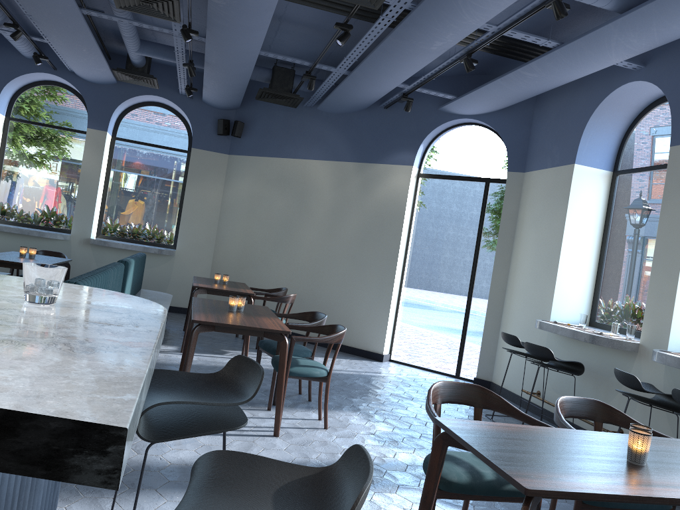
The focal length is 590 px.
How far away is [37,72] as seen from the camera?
8.93m

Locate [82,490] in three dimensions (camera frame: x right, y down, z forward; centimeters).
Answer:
(-128, 117, 292)

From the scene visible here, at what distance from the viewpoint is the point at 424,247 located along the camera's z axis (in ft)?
26.2

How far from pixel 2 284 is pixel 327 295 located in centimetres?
671

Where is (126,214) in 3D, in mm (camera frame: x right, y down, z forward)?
(-3545, -678, 9777)

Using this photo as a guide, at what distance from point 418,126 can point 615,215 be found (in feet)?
9.38

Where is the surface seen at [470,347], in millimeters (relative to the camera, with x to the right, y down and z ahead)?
(1676, 1190, 7562)

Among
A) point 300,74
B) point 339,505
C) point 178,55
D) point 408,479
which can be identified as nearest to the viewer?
point 339,505

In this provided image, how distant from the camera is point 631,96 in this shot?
5856 millimetres

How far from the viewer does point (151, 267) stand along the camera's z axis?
943cm

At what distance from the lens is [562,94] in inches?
262

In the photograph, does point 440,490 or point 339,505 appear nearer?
point 339,505

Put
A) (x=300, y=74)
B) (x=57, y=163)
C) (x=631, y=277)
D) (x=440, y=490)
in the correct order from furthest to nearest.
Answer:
(x=57, y=163) → (x=300, y=74) → (x=631, y=277) → (x=440, y=490)

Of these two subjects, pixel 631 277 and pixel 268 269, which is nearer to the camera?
pixel 631 277

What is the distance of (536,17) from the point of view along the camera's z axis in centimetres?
568

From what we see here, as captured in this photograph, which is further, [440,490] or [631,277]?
[631,277]

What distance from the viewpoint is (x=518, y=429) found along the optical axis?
95.7 inches

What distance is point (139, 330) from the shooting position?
1.42 metres

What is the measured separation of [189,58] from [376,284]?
3.77 metres

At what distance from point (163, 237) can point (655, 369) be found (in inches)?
302

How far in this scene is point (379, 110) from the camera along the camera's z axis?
27.2 feet

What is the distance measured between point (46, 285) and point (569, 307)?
574 centimetres

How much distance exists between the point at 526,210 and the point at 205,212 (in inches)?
201
